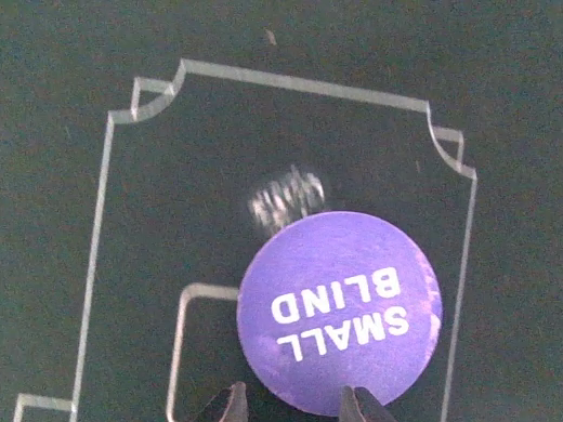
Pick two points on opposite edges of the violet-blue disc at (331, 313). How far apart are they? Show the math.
Actual size ≈ 4.4 cm
Endpoints: (239, 336), (438, 288)
Apparent size = √((438 − 239)² + (336 − 288)²) = 205 px
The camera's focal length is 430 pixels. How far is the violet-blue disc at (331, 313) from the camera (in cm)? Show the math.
Distance = focal length × actual size ÷ apparent size = 430 × 4.4 ÷ 205 = 9.2 cm
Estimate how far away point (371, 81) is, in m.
0.10
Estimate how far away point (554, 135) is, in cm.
10.4
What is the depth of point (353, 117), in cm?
9.9
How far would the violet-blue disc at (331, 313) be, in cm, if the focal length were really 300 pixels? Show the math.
Distance = focal length × actual size ÷ apparent size = 300 × 4.4 ÷ 205 = 6.4 cm
